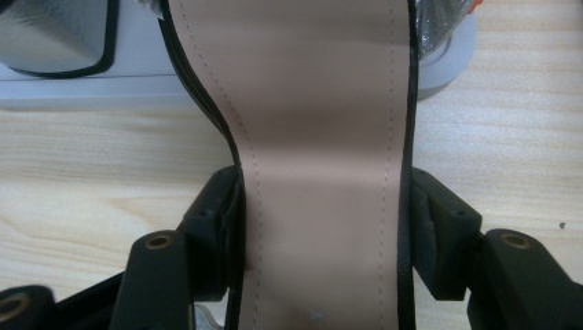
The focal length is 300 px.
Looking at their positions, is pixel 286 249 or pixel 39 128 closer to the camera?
pixel 286 249

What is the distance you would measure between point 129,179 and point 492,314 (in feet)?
0.478

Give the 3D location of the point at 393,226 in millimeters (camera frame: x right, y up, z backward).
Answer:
(27, -16, -79)

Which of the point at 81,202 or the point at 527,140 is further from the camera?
the point at 81,202

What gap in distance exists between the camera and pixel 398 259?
78 millimetres

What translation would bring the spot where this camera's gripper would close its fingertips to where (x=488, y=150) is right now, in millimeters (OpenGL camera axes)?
(73, 12, -11)

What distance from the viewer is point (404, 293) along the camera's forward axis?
0.254 ft

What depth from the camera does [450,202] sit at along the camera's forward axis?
0.073m

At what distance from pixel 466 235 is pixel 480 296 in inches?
0.52

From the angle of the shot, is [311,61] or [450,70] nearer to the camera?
[311,61]

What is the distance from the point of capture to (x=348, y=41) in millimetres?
77

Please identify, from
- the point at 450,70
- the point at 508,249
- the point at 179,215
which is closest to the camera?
the point at 508,249

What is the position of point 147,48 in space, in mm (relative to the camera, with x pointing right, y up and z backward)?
(-64, 52, -133)

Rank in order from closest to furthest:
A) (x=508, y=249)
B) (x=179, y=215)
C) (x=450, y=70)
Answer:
(x=508, y=249), (x=450, y=70), (x=179, y=215)

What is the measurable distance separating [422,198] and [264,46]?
57mm

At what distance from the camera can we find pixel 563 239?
0.387 feet

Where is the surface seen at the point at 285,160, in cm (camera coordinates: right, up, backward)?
(-0.1, 0.1, -7.9)

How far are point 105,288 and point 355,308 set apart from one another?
0.059 metres

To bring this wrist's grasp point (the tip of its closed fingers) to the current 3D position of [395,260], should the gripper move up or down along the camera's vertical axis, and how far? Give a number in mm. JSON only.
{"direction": "down", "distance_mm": 18}

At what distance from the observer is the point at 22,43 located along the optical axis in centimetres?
11.3

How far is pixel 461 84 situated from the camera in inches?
4.96

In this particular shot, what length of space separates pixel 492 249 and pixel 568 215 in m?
0.088

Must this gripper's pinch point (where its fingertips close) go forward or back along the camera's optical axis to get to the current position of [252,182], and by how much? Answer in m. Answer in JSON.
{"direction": "back", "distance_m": 0.033}

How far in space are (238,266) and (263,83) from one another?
0.048 meters

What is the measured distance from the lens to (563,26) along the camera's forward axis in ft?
0.400

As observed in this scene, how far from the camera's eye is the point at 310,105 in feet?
0.254

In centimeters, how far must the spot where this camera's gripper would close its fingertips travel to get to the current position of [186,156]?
6.5
